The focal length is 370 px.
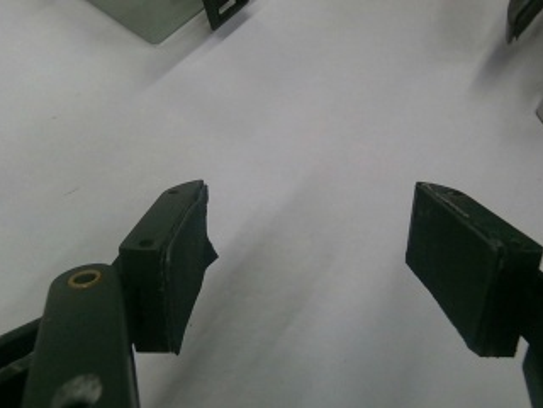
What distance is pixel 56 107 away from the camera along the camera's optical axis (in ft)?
0.490

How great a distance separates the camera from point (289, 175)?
0.493 feet

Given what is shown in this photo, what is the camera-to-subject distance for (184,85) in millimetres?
161

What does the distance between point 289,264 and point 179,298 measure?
64 millimetres

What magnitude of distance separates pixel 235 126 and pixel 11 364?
115 mm

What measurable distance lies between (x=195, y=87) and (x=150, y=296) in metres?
0.115

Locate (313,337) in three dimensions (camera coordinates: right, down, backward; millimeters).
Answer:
(14, 46, -126)

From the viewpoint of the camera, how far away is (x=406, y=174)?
0.517ft

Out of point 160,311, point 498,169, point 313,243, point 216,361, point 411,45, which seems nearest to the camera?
point 160,311

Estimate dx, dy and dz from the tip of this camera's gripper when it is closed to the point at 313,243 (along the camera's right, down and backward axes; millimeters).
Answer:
(6, 13, -28)

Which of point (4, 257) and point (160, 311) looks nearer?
point (160, 311)

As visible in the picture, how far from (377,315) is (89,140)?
5.08 inches

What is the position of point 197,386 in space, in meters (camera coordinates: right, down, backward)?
(-0.023, 0.058, -0.116)

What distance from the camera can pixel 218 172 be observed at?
0.482 ft

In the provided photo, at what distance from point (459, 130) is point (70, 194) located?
168 millimetres

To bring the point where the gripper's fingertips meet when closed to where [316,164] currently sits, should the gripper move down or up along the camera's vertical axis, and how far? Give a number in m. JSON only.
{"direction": "up", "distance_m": 0.019}

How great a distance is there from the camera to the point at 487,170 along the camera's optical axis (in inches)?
6.43

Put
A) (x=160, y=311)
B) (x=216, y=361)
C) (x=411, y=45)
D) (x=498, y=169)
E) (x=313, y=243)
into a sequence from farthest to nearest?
(x=411, y=45), (x=498, y=169), (x=313, y=243), (x=216, y=361), (x=160, y=311)

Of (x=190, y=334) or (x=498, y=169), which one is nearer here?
(x=190, y=334)

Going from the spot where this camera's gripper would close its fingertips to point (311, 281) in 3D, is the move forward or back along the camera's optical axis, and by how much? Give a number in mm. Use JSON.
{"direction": "forward", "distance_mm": 23}

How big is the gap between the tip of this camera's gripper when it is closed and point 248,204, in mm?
37

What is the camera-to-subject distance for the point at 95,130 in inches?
5.81

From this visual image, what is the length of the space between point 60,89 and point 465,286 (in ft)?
0.536

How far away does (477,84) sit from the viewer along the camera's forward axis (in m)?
0.184

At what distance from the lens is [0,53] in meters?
0.156

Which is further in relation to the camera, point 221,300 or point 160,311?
point 221,300

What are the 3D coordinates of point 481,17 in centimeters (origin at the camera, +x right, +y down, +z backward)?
(11.8, -10.4, -20.5)
